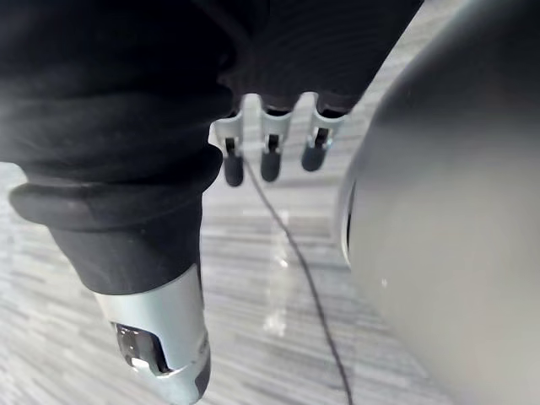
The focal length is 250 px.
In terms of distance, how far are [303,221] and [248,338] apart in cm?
33.6

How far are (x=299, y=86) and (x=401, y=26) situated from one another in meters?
0.03

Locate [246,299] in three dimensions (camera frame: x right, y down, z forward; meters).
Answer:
(-0.045, 0.229, 0.670)

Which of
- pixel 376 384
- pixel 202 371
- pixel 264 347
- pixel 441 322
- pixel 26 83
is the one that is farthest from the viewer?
pixel 264 347

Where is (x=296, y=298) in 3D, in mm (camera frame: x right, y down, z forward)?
(78, 204, 604)

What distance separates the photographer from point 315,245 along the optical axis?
594mm

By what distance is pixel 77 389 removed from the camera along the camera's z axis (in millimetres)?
1006

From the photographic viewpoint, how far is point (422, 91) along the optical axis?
0.12m

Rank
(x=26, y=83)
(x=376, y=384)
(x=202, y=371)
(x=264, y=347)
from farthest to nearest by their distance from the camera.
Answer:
(x=264, y=347), (x=376, y=384), (x=202, y=371), (x=26, y=83)

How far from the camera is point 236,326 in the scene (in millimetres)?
677

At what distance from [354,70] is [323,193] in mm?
520

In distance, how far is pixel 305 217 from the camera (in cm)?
61.3

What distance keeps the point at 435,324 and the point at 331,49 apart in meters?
0.12

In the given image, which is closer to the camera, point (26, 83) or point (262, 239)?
point (26, 83)

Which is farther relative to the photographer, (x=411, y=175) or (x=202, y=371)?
(x=411, y=175)

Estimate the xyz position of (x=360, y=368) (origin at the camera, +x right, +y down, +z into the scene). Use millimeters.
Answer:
(198, 319, 519)

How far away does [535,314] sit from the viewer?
0.272ft

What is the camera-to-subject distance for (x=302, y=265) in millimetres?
606

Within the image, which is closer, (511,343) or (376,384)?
(511,343)

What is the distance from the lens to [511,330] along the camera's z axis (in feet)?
0.29

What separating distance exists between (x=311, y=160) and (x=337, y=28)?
0.478 feet

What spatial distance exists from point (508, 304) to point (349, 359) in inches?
20.93

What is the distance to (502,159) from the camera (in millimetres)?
90
